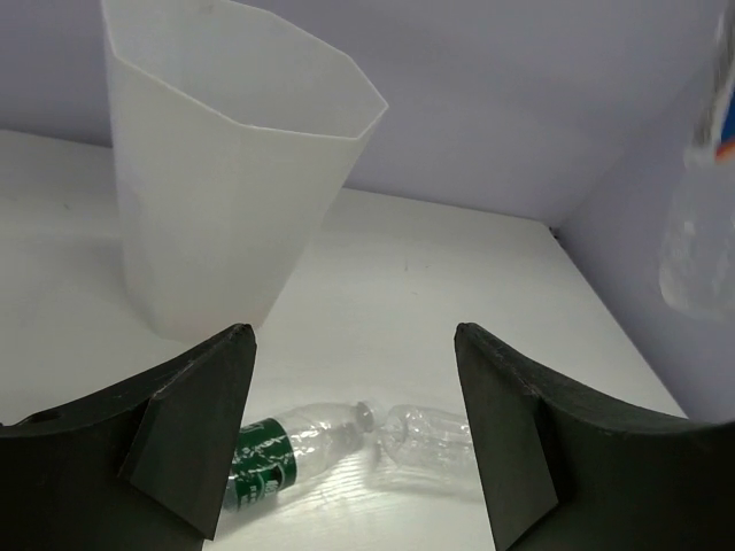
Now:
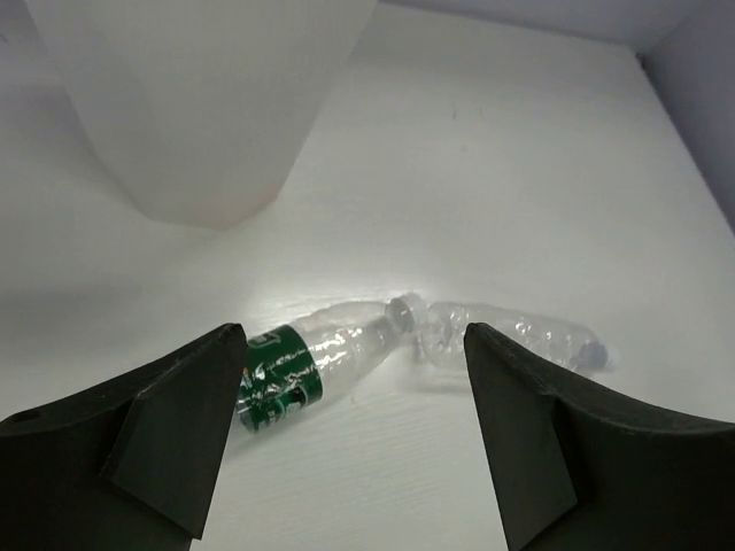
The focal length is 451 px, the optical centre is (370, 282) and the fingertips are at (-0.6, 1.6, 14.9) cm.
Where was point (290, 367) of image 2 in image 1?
[271, 450]
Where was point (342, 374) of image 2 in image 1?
[314, 463]
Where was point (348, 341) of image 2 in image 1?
[321, 433]
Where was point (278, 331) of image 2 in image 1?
[262, 421]
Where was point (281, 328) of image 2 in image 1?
[265, 420]
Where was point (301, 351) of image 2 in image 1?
[281, 437]
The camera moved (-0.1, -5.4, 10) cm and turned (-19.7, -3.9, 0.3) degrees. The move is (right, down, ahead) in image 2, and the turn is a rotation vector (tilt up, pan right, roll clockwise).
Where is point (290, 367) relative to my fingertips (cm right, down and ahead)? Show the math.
In image 1: (271, 450)
Lens distortion: small
With the camera's turn undone = (271, 450) rotated by (19.7, 3.9, -0.3) degrees = (309, 287)
Parallax in y = 287 - 367 = -80 px
Pixels from centre = 287 - 282 = 5 px
Depth = (focal length * move down - pixels from centre * move ahead) / parallax = (451 * (-5.4) - 5 * 10) / (-80) = (-2435.4 - 50) / (-80) = -2485.4 / (-80) = 31.1 cm
Right of the camera = (x - centre x) * depth / focal length = (290 - 370) * 31.1 / 451 = -5.5 cm
Down from the camera = (y - centre y) * depth / focal length = (367 - 282) * 31.1 / 451 = 5.9 cm
From the fingertips = (right, down, depth) - fingertips = (-5.5, 5.9, 31.1) - (-0.6, 1.6, 14.9) = (-4.9, 4.3, 16.2) cm
Would closing now pinch that exact spot? no
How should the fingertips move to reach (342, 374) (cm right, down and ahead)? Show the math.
In image 1: (314, 463)
Lens distortion: small
With the camera's turn undone = (314, 463) rotated by (19.7, 3.9, -0.3) degrees = (349, 299)
Parallax in y = 299 - 374 = -75 px
Pixels from centre = 299 - 282 = 17 px
Depth = (focal length * move down - pixels from centre * move ahead) / parallax = (451 * (-5.4) - 17 * 10) / (-75) = (-2435.4 - 170) / (-75) = -2605.4 / (-75) = 34.7 cm
Right of the camera = (x - centre x) * depth / focal length = (342 - 370) * 34.7 / 451 = -2.2 cm
Down from the camera = (y - centre y) * depth / focal length = (374 - 282) * 34.7 / 451 = 7.1 cm
From the fingertips = (right, down, depth) - fingertips = (-2.2, 7.1, 34.7) - (-0.6, 1.6, 14.9) = (-1.6, 5.5, 19.8) cm
Would closing now pinch that exact spot? no
